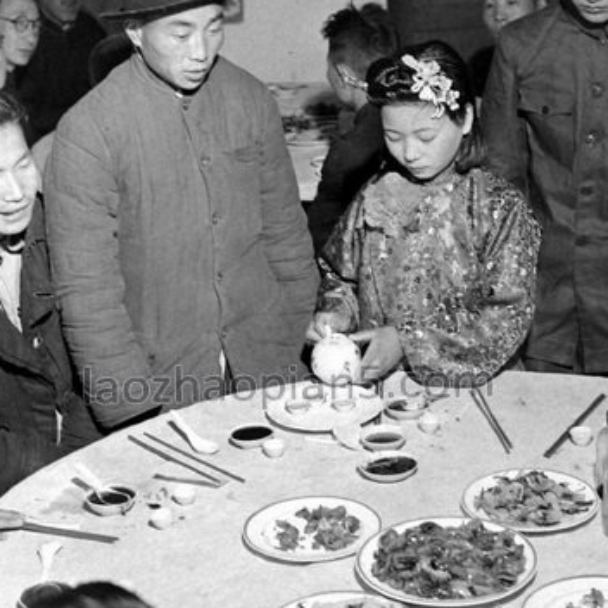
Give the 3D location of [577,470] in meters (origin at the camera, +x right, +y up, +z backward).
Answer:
(0.54, -0.33, -2.35)

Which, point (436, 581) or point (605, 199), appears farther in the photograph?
point (605, 199)

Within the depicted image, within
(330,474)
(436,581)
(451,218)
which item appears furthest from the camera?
(451,218)

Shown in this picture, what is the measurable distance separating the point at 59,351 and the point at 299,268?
2.26ft

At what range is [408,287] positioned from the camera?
2.95 meters

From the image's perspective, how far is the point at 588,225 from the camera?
318 cm

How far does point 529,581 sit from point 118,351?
1291 mm

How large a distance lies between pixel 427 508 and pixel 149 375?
1.00m

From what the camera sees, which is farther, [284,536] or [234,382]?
[234,382]

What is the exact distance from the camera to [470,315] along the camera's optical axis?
286cm

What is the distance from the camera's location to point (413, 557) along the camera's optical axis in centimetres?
198

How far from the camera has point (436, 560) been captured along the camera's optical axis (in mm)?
1965

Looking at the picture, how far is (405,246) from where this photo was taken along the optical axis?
294cm

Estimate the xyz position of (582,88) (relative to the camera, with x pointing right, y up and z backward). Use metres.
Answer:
(0.71, 0.55, -3.13)

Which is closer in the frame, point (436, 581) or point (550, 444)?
point (436, 581)

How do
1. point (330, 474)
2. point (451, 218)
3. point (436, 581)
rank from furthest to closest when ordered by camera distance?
point (451, 218) > point (330, 474) > point (436, 581)

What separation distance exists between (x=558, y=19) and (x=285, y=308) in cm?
103

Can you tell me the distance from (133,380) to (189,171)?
1.78 feet

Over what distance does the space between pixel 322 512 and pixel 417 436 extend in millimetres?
436

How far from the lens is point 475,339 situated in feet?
9.27

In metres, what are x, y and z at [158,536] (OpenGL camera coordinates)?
(-0.27, -0.43, -2.18)

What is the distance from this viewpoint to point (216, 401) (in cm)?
281

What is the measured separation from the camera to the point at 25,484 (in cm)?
239
